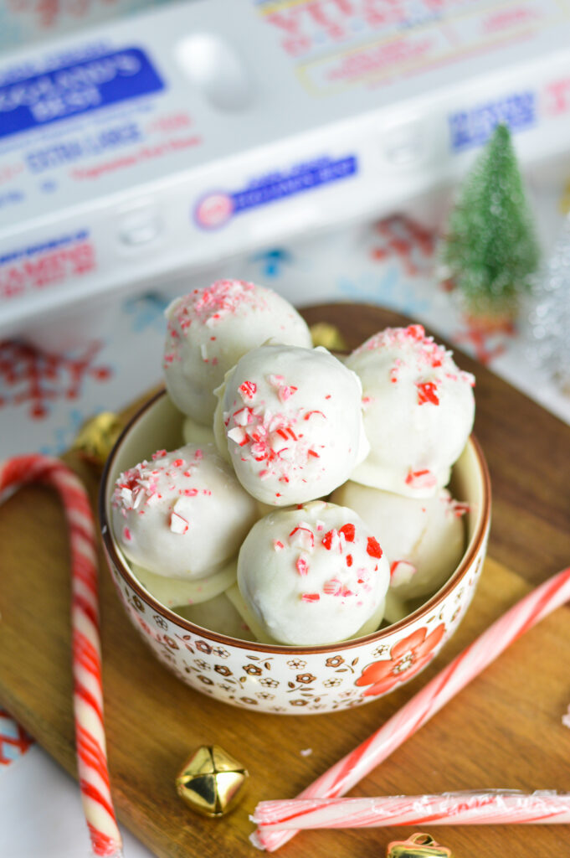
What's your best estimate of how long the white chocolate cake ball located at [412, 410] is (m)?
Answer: roughly 0.045 m
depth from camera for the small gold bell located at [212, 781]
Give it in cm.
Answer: roughly 38.2 cm
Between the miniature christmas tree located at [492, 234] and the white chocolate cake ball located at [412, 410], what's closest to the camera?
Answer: the white chocolate cake ball
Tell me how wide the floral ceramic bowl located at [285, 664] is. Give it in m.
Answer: roughly 0.092 m
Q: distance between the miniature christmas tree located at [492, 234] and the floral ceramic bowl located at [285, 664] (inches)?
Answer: roughly 9.6 in
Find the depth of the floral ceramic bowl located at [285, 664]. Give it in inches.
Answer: roughly 14.2 in
